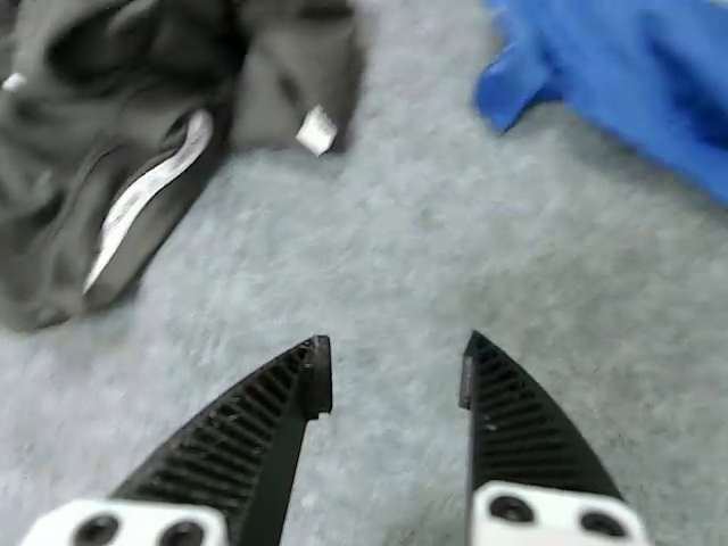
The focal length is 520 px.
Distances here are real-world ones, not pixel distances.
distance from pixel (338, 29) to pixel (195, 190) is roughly 100 mm
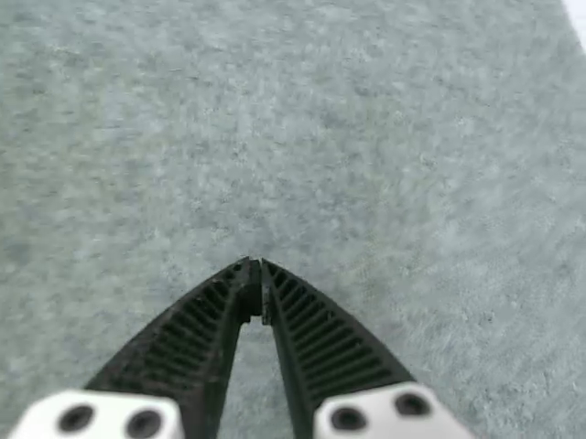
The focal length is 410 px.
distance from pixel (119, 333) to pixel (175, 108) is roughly 101 mm
